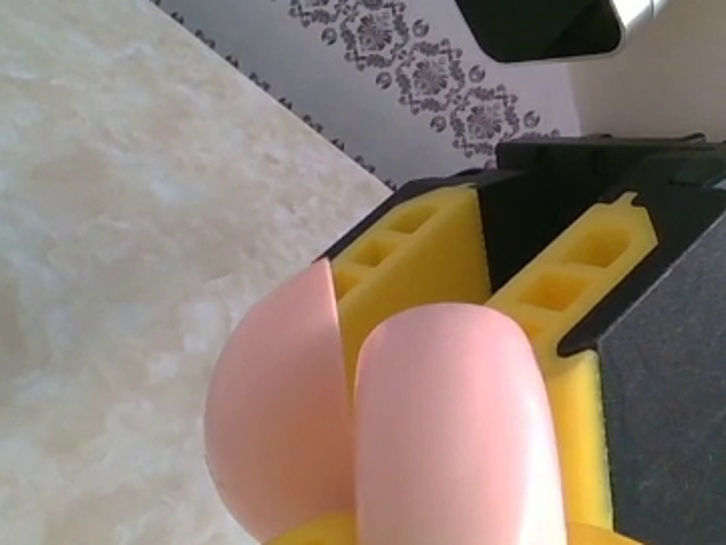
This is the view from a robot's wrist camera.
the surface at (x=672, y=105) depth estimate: 16.0 cm.
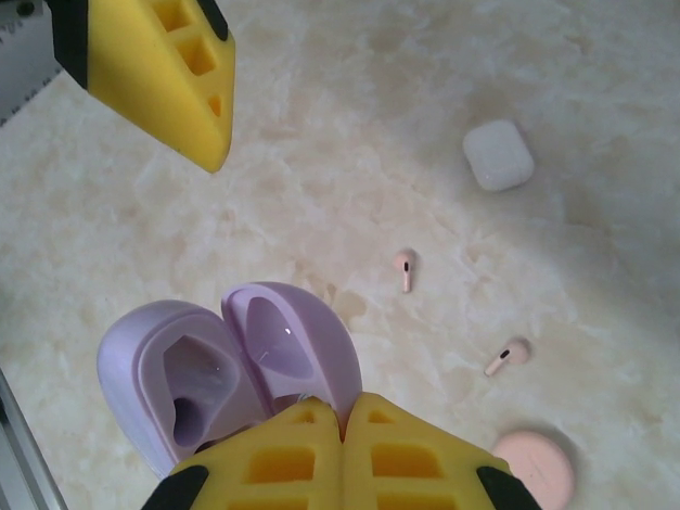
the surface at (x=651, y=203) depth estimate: 31.2 cm.
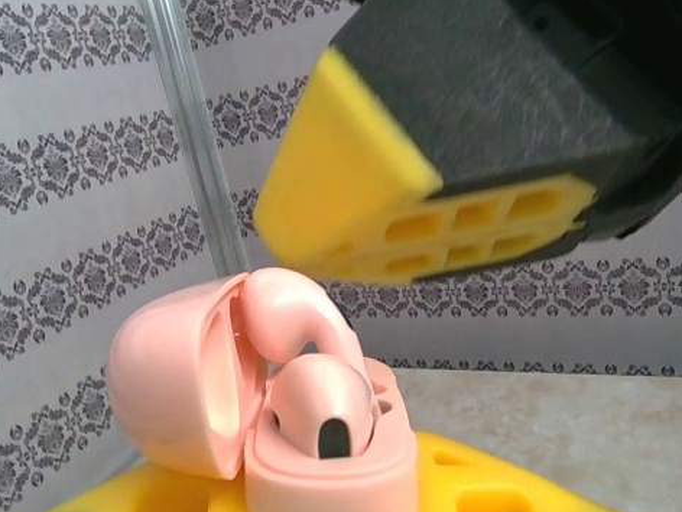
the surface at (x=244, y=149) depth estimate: 78.8 cm.
